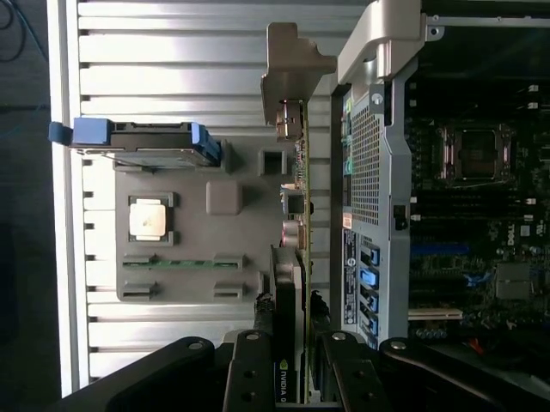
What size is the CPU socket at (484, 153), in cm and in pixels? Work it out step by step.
Real span: about 8.8 cm
Endpoints: (440, 155), (509, 153)
Span in pixels = sqrt((509 - 440)^2 + (155 - 153)^2) = 69 px
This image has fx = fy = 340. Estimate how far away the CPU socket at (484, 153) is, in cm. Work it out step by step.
Distance from the camera = focal length * real span / span in pixels = 340 * 8.8 / 69 = 43.4 cm
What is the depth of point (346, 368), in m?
0.087
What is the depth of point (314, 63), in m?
0.122
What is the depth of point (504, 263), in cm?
42.1
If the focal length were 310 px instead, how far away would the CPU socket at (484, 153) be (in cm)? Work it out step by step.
Distance from the camera = focal length * real span / span in pixels = 310 * 8.8 / 69 = 39.5 cm
